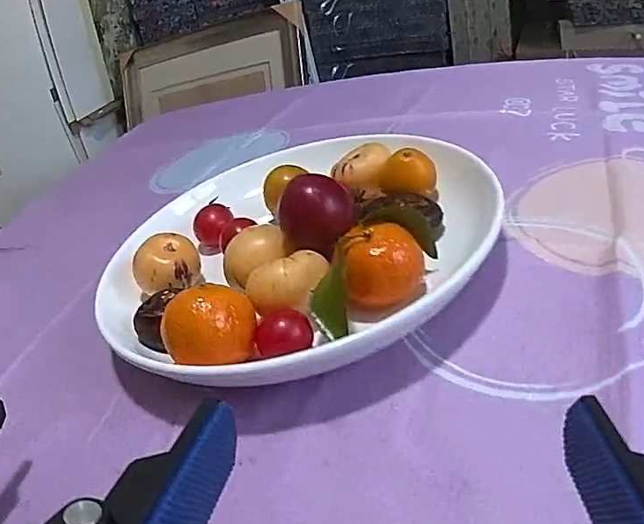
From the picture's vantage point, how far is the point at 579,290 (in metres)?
0.26

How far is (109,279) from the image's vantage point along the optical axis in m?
0.34

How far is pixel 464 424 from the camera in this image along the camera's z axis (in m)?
0.21

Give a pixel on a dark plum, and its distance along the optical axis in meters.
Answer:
[317, 213], 0.279 meters

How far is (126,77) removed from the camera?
5.271ft

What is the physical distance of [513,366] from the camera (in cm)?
23.5

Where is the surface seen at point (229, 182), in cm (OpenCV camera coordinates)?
(-7.5, -6.3, 42.8)

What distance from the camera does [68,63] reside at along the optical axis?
4.906 feet

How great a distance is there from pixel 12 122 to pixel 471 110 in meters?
1.37

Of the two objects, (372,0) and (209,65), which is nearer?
(372,0)

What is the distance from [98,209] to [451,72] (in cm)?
47.2

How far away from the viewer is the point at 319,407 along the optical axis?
0.25 m

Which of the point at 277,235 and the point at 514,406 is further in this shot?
the point at 277,235

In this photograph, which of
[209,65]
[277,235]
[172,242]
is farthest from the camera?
[209,65]

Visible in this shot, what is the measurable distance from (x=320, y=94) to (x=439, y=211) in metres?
0.45

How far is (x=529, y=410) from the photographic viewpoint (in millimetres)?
211

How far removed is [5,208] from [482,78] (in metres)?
1.34

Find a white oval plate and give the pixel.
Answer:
(479,207)

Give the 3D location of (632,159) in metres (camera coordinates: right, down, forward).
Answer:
(0.237, -0.081, 0.365)
